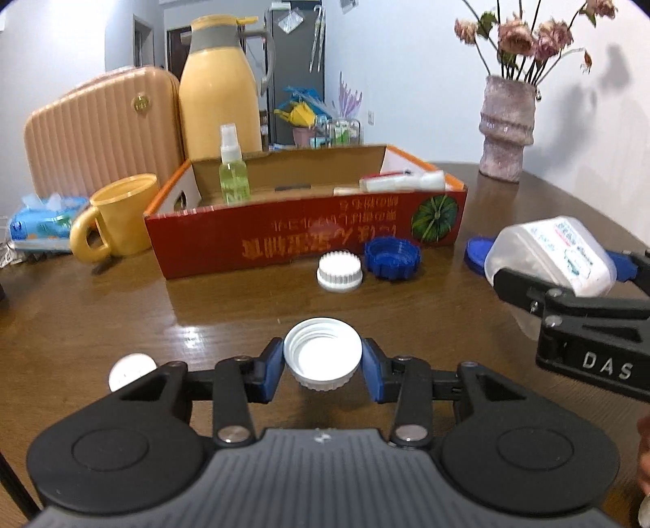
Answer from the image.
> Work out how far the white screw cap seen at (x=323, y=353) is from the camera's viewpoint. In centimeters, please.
~14.7 cm
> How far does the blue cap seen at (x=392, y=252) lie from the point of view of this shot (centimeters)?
~28.6 cm
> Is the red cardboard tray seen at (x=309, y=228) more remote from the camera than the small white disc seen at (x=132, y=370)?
Yep
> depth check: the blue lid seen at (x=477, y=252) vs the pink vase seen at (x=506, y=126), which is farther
The pink vase
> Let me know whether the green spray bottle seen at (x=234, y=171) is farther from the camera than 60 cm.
Nope
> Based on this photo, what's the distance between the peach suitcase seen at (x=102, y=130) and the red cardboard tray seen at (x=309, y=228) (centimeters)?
~39.2 cm
